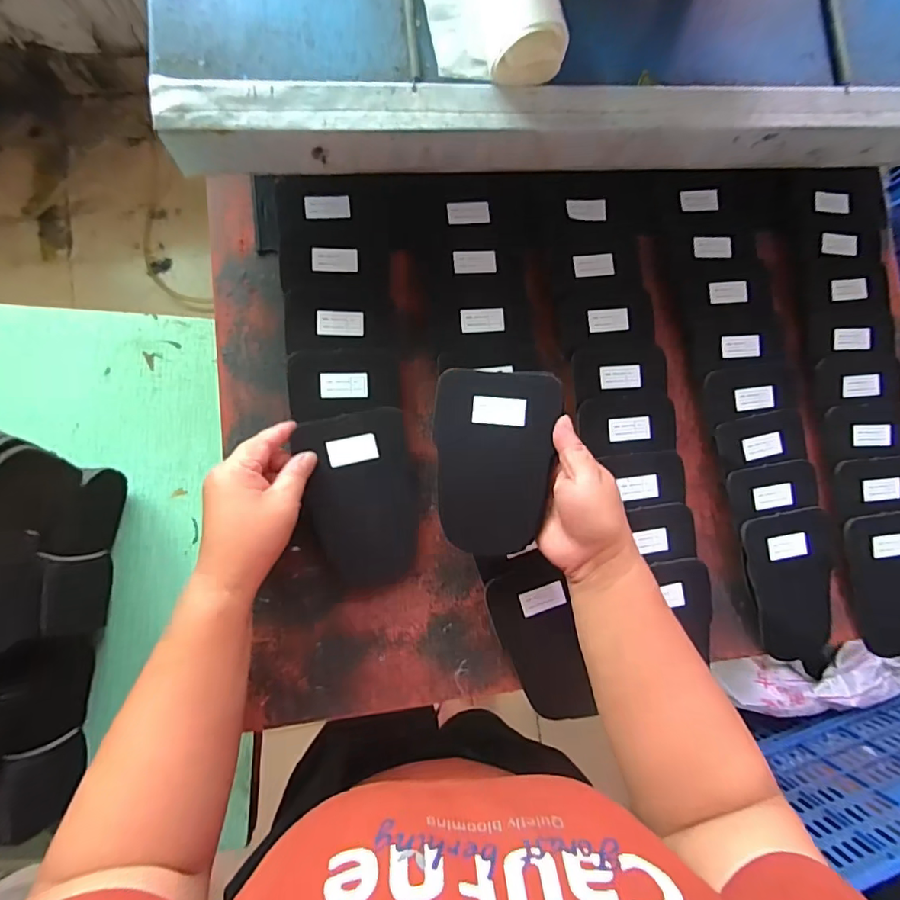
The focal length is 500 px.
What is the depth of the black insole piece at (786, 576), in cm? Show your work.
Edge pixels: (783, 512), (805, 662)
Actual span ≈ 14.6 cm
Apparent span = √((805 − 783)² + (662 − 512)²) = 152 px
Depth = focal length × actual span / apparent span = 500 × 14.6 / 152 = 48.0 cm
